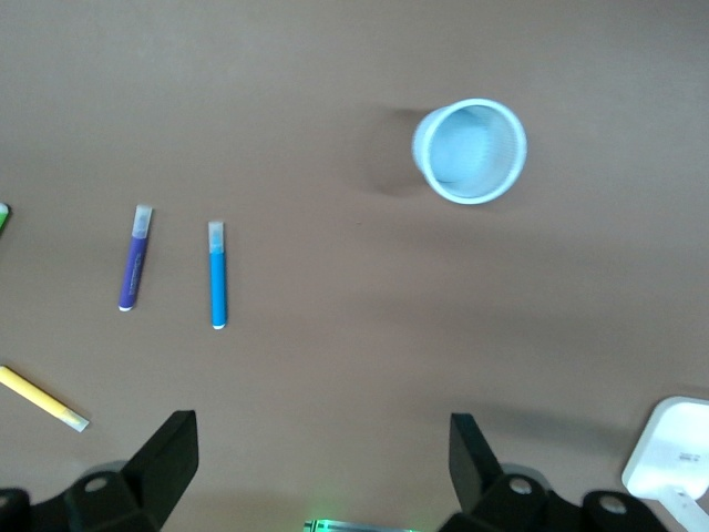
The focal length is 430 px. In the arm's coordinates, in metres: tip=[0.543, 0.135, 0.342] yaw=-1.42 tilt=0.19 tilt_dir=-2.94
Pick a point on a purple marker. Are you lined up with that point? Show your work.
Purple marker: at (139, 243)
Spot straight below the gripper: (341, 227)
Offset right in the picture ≈ -0.228 m
Offset up in the picture ≈ -0.012 m
Picture right, in the arm's axes = (cos(yaw), sin(yaw)) = (cos(-1.42), sin(-1.42)) = (0.150, -0.989)
Picture up, in the arm's axes = (-sin(yaw), cos(yaw)) = (0.989, 0.150)
Move = offset right × picture right + offset up × picture up = -0.228 × (0.150, -0.989) + (-0.012) × (0.989, 0.150) = (-0.046, 0.224) m
Target = tip + move = (0.543, 0.135) + (-0.046, 0.224) = (0.497, 0.359) m
Distance to move = √((-0.046)² + 0.224²) = 0.229 m
Lined up (within 0.02 m)? 0.229 ≥ 0.02, so no
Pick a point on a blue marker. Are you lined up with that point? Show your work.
Blue marker: at (217, 265)
Spot straight below the gripper: (341, 227)
Offset right in the picture ≈ -0.143 m
Offset up in the picture ≈ -0.040 m
Picture right, in the arm's axes = (cos(yaw), sin(yaw)) = (cos(-1.42), sin(-1.42)) = (0.150, -0.989)
Picture up, in the arm's axes = (-sin(yaw), cos(yaw)) = (0.989, 0.150)
Move = offset right × picture right + offset up × picture up = -0.143 × (0.150, -0.989) + (-0.040) × (0.989, 0.150) = (-0.061, 0.135) m
Target = tip + move = (0.543, 0.135) + (-0.061, 0.135) = (0.482, 0.270) m
Distance to move = √((-0.061)² + 0.135²) = 0.148 m
Lined up (within 0.02 m)? 0.148 ≥ 0.02, so no
